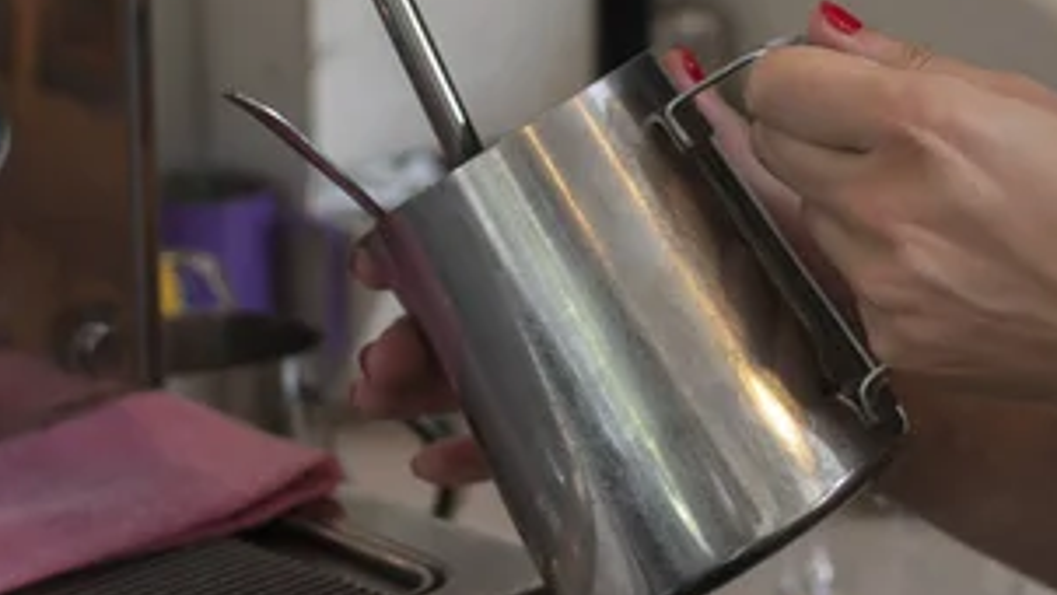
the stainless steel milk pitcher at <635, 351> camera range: 88 centimeters.
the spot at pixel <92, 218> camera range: 109 centimeters.
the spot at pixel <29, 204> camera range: 108 centimeters.
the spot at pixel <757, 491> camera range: 88 centimeters.
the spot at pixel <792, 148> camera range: 93 centimeters.
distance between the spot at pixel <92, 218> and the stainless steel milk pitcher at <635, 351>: 26 centimeters.
